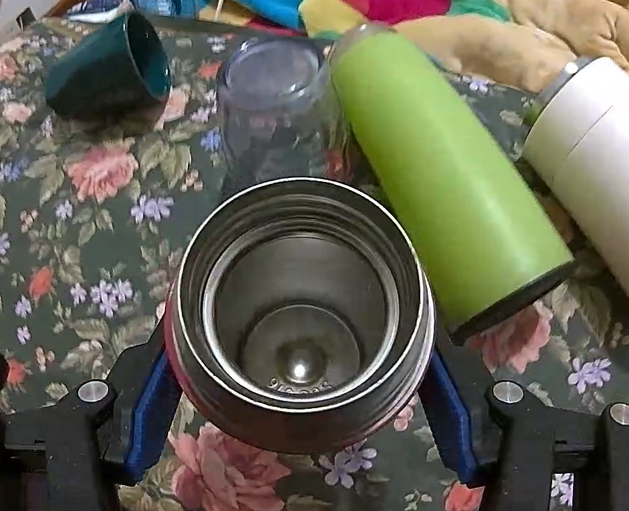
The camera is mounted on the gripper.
Give me the direct distance from the spot at pixel [200, 205] to the spot at pixel [70, 36]. (in inches) Digits only.
Answer:
20.2
Give me the direct distance from the spot at pixel [134, 504] to the spot at pixel [152, 494]. (in inches) Digits only.
Answer:
0.6
Give me the direct distance from the spot at pixel [6, 44] to the spot at pixel [517, 349]. (in inches) Digits only.
Answer:
28.4
